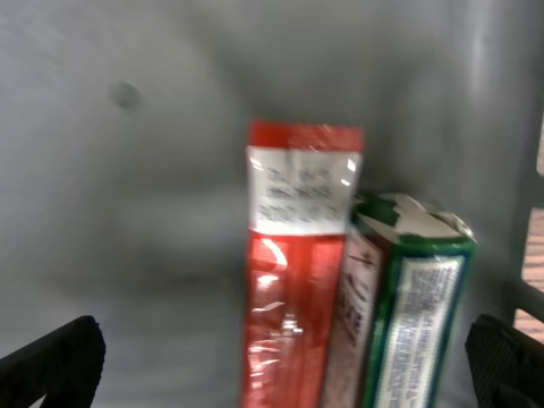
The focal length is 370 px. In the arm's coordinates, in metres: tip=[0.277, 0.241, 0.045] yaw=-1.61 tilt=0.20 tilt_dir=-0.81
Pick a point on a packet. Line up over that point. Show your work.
Packet: pixel (305, 156)
Going straight down, the gripper lands at: (274, 289)
Offset right in the image ≈ 0.009 m
Offset up in the image ≈ 0.042 m
Image right, in the arm's axes = (cos(yaw), sin(yaw)) = (cos(-1.61), sin(-1.61)) = (-0.039, -0.999)
Image up, in the arm's axes = (-sin(yaw), cos(yaw)) = (0.999, -0.039)
Move = offset right * image right + offset up * image up = 0.009 * (-0.039, -0.999) + 0.042 * (0.999, -0.039) = (0.042, -0.011) m
Target = tip + move = (0.277, 0.241) + (0.042, -0.011) = (0.319, 0.230) m
Length of the move = sqrt(0.042^2 + (-0.011)^2) = 0.043 m
Already lined up (within 0.02 m)? 0.043 >= 0.02, so no
